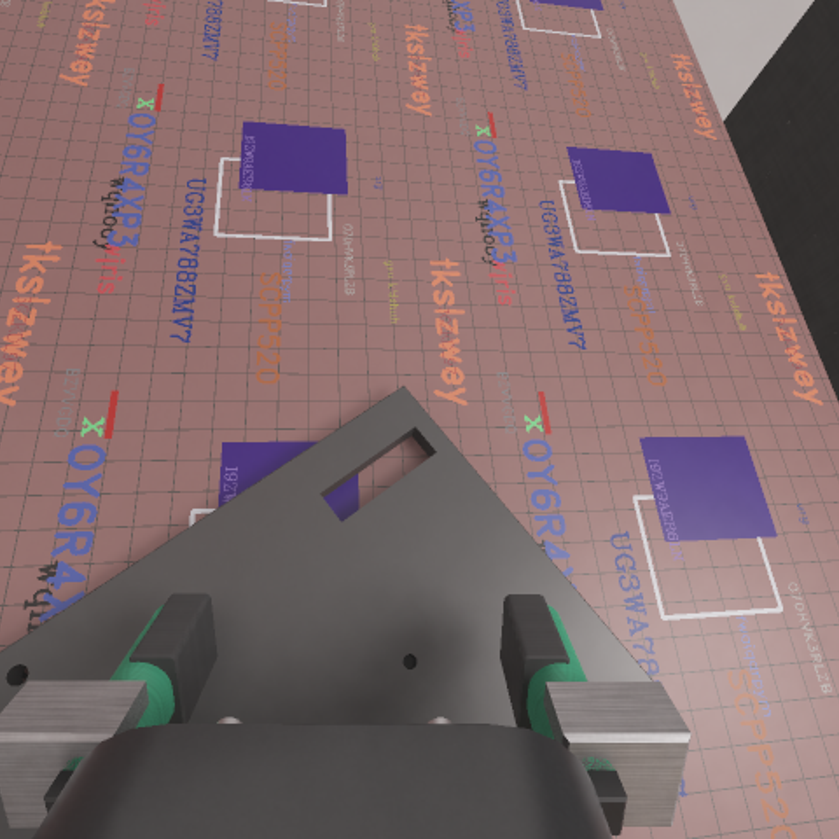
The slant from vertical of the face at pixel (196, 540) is 90°.
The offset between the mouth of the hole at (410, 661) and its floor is 0.3 inches.
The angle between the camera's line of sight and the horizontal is 65°.
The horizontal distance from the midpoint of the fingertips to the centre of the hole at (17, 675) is 3.5 inches.
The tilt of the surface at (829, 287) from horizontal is 90°.
